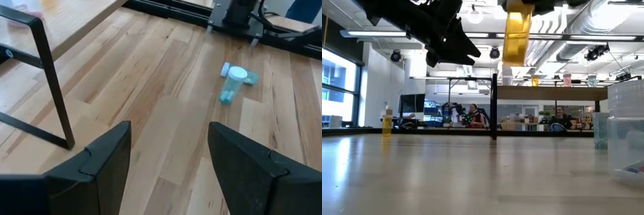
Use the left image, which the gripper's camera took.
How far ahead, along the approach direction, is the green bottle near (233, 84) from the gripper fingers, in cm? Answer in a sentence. The forward distance from the fingertips along the approach axis to the green bottle near (233, 84) is 22.9 centimetres.
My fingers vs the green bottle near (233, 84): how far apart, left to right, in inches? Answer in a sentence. Compared with the fingertips, the green bottle near (233, 84) sits off to the side by 4.4 inches to the right.
